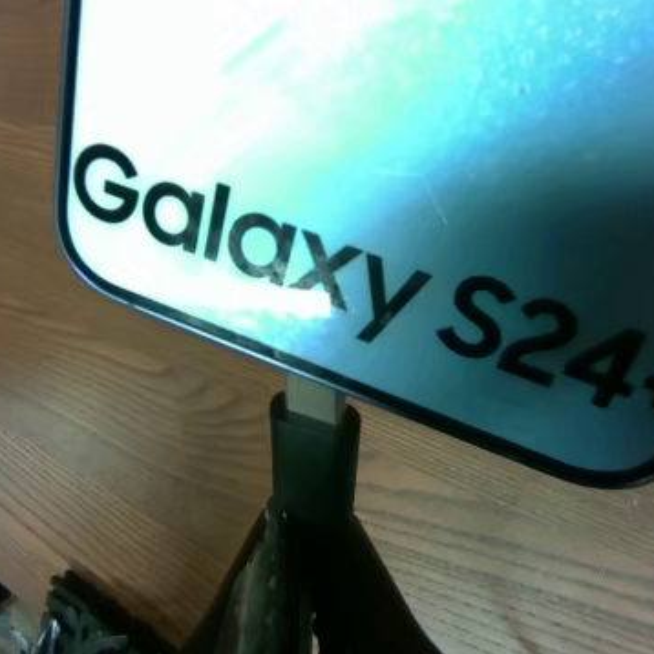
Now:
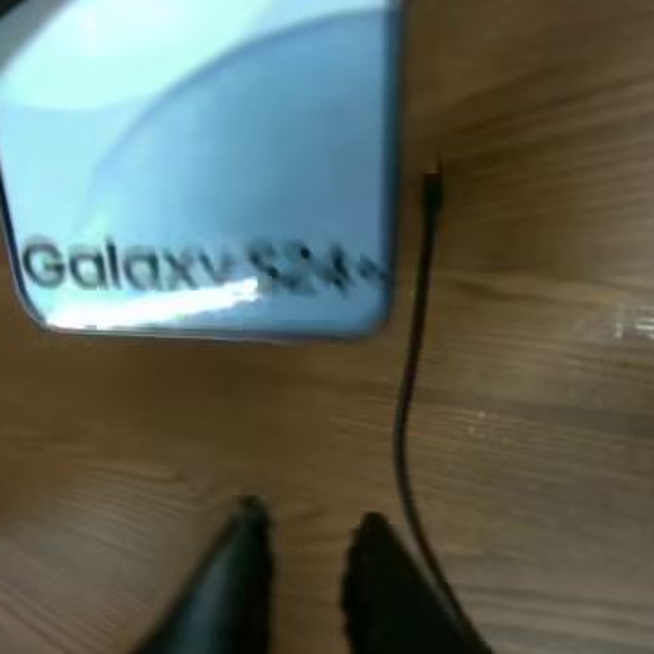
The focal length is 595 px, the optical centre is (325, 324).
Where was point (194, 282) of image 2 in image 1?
moved
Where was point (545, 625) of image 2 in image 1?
[521, 577]
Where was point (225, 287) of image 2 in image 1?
moved
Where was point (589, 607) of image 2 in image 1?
[570, 567]
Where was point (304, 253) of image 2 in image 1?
moved
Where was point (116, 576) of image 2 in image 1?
[86, 461]
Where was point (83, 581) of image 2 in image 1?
[51, 461]
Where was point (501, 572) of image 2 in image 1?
[488, 520]
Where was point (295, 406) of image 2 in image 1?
hidden
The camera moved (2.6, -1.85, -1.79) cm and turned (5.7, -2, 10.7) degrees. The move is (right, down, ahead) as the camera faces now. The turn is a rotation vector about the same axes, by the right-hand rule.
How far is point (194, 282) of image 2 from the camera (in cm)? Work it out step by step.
In image 1: it moved, so can't triangulate
Depth by eye ≈ 11.8 cm
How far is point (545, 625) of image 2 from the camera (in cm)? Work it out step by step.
In image 1: (521, 577)
Lens distortion: small
Without the rotation = (521, 577) rotated by (-5.7, 2, -10.7) degrees = (606, 608)
Disparity in x = 606 − 545 = 61 px
Pixels from centre = 606 − 325 = 281 px
Depth = (focal length × move right − pixels from centre × move ahead) / disparity = (595 × 2.6 − 281 × (-1.79)) / 61 = (1547 − (-502.99)) / 61 = 2049.99 / 61 = 33.6 cm
